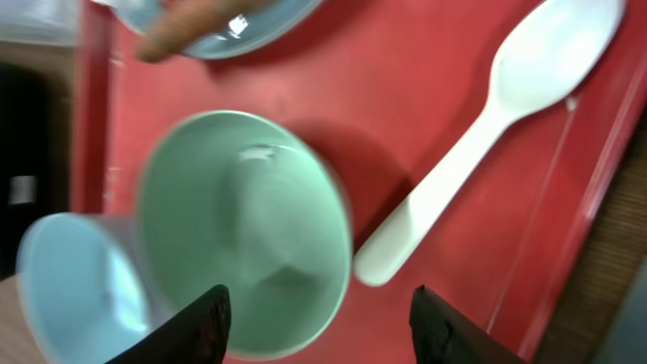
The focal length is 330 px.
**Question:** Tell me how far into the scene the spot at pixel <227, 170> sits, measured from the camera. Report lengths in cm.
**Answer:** 18.6

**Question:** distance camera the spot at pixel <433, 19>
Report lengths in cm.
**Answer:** 15.0

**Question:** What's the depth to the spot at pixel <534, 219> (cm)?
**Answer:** 14.6

